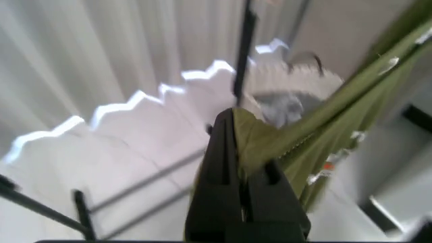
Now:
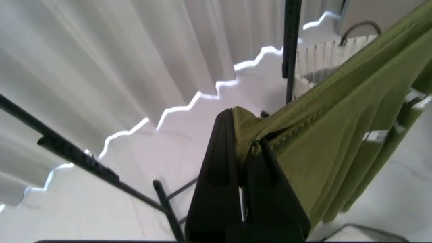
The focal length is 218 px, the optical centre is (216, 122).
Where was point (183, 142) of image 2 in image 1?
[118, 148]
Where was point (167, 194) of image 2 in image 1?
[89, 208]
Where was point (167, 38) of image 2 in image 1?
[114, 30]
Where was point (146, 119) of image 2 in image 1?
[78, 119]
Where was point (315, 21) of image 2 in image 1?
[266, 45]
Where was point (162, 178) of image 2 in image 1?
[85, 188]
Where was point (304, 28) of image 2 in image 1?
[259, 51]
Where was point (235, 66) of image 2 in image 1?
[184, 74]
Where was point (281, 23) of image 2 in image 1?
[236, 41]
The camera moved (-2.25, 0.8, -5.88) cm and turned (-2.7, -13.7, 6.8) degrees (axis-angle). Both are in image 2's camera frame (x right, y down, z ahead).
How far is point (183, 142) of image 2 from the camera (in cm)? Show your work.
In image 1: (118, 148)
Lens distortion: small
Corrected for the turn = (118, 148) rotated by (2.7, 13.7, -6.8) degrees = (179, 144)
Shift in x = 179 - 183 = -4 px, too small to triangulate
Depth ~ 131.5 cm
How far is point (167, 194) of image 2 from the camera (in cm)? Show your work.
In image 1: (89, 208)
Lens distortion: small
Corrected for the turn = (89, 208) rotated by (2.7, 13.7, -6.8) degrees = (162, 199)
Shift in x = 162 - 167 = -5 px, too small to triangulate
Depth ~ 114.4 cm
